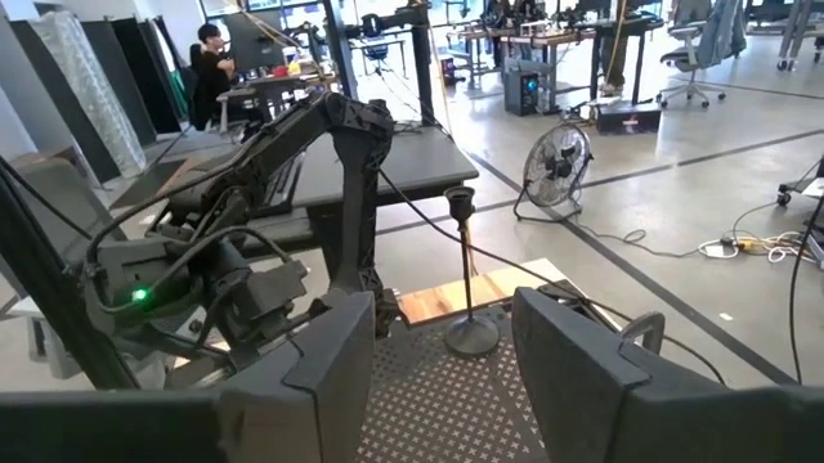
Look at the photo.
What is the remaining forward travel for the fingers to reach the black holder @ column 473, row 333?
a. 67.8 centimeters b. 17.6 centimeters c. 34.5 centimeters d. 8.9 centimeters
c. 34.5 centimeters
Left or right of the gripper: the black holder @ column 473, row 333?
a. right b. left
a. right
